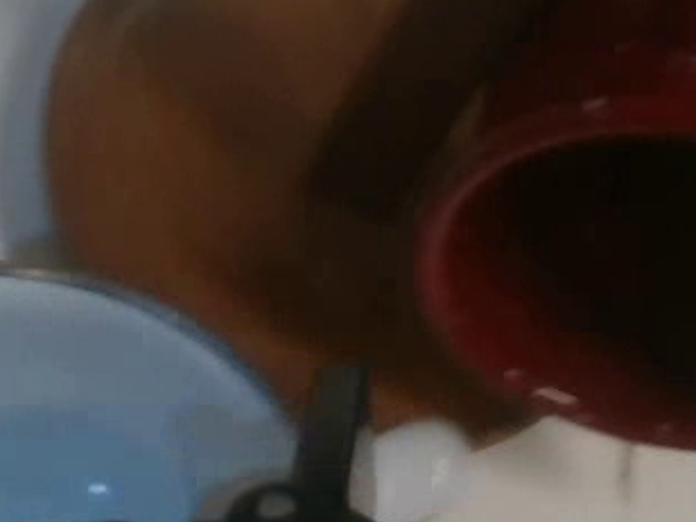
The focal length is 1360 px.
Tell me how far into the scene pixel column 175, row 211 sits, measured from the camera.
Approx. 315 mm.

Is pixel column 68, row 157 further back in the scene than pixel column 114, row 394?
Yes.

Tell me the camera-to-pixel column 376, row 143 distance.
Approx. 295 mm.

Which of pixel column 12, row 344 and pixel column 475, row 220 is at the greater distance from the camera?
Pixel column 475, row 220.

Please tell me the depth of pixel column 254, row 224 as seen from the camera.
Approx. 319 mm.

